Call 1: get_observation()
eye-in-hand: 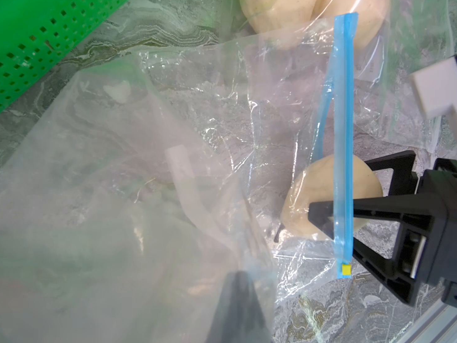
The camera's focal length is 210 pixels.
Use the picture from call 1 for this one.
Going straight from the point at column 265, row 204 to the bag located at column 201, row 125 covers 0.100 m.
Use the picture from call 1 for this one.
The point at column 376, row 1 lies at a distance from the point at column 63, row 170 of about 0.297 m.
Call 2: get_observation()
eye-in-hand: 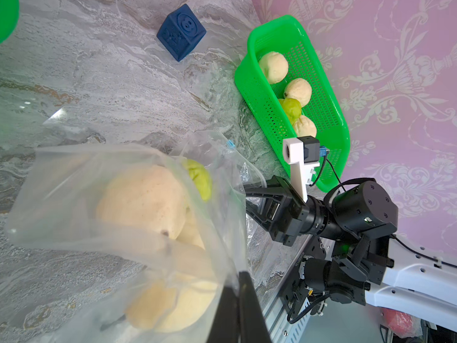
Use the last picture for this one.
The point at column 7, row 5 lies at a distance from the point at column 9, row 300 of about 0.262 m.
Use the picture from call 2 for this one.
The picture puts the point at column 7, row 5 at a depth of 0.183 m.
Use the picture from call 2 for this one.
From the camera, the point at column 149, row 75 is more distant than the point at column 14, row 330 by 0.126 m.
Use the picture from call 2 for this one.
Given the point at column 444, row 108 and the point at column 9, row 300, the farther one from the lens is the point at column 444, row 108.
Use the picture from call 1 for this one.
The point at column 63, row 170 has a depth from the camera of 0.177 m.
